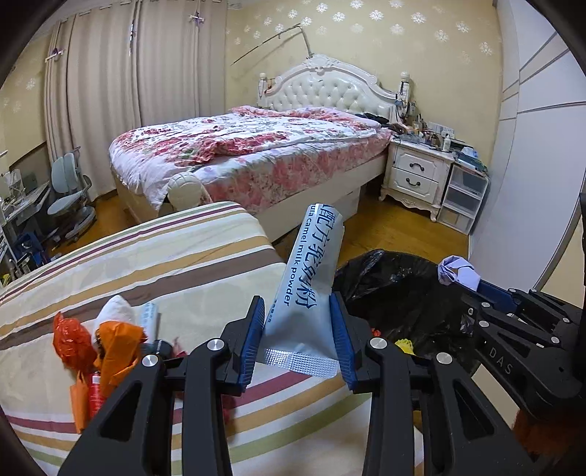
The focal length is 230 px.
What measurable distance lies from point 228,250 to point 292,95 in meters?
2.62

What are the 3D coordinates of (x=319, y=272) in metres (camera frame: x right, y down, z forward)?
(0.012, 0.013, 0.115)

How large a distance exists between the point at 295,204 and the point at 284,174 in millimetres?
182

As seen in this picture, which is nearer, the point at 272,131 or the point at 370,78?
the point at 272,131

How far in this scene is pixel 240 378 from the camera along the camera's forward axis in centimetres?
6.3

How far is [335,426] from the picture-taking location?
122 mm

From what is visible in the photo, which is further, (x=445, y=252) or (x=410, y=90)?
(x=410, y=90)

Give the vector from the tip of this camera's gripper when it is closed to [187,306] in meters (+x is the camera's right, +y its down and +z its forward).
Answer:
(-0.110, 0.026, 0.072)

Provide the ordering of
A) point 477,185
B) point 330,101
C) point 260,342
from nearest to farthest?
1. point 260,342
2. point 477,185
3. point 330,101

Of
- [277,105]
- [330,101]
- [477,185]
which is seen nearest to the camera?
[477,185]

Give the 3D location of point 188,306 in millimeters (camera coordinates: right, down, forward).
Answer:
(-109, 60, 202)

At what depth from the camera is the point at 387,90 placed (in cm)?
162.8

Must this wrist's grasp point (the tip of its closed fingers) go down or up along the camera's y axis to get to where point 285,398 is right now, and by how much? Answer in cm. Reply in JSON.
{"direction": "down", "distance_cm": 7.8}

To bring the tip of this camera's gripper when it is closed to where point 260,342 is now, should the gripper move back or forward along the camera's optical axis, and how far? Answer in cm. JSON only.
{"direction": "back", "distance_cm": 3.4}

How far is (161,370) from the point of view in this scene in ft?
0.19

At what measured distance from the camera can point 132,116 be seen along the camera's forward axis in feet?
5.76

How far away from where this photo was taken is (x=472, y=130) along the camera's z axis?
4.347 feet

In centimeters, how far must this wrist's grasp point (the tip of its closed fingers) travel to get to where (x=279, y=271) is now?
12.3

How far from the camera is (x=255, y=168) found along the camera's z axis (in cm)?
69.7

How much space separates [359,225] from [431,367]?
1.53 metres

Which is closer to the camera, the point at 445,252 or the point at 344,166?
the point at 344,166

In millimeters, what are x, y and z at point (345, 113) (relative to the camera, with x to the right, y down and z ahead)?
(408, -1095, 1595)

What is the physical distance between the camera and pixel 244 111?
2092mm

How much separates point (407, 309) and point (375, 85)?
2138 mm

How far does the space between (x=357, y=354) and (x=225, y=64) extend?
11.837 ft

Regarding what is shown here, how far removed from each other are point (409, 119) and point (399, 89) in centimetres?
31.3

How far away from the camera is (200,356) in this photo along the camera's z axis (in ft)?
0.22
